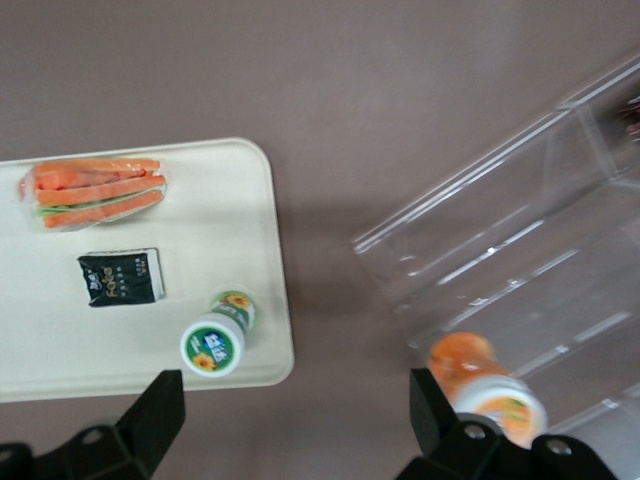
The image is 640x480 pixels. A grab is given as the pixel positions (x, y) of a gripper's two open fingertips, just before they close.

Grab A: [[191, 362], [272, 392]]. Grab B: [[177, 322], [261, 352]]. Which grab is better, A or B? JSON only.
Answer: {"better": "B", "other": "slips"}

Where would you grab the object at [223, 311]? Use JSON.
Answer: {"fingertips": [[185, 313], [253, 355]]}

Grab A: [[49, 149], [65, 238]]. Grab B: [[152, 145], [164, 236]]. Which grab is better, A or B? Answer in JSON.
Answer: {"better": "A", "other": "misses"}

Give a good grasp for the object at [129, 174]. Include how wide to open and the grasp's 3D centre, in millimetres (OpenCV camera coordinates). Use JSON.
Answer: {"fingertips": [[60, 144], [87, 244]], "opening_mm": 83, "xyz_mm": [-208, -37, 317]}

